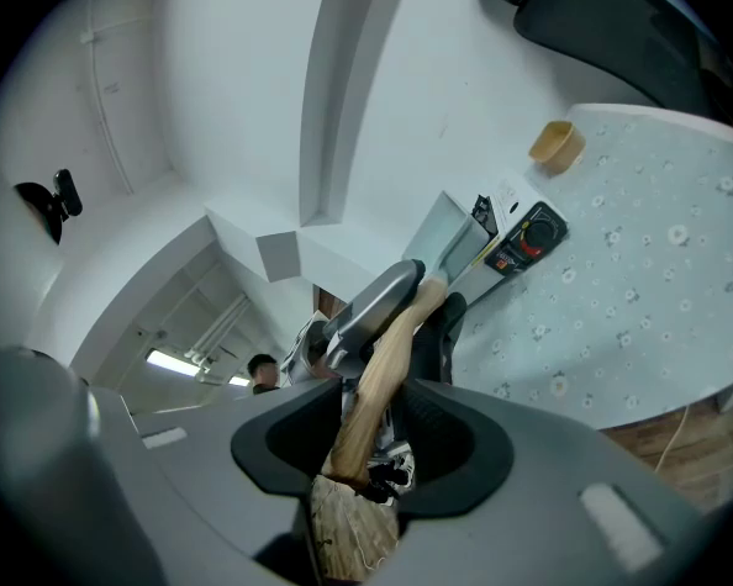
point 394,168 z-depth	62.5 centimetres
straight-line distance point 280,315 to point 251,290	55.3 centimetres
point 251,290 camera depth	240.0 centimetres
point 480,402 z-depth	6.7 centimetres
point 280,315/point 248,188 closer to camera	point 248,188
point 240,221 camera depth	83.1 centimetres
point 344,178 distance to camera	74.7 centimetres
